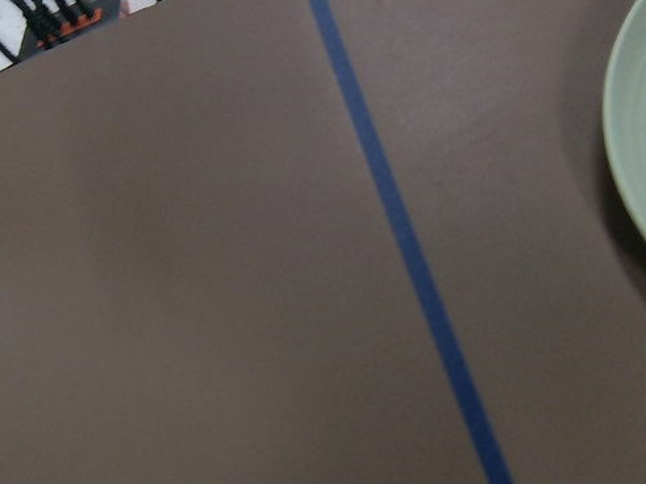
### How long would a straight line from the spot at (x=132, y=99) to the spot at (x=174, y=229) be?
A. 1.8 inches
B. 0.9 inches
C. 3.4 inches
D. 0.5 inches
C

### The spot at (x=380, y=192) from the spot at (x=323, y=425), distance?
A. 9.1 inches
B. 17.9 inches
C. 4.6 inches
C

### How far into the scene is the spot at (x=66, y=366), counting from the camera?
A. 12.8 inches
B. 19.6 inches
A

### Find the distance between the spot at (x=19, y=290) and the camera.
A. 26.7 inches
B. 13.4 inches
B

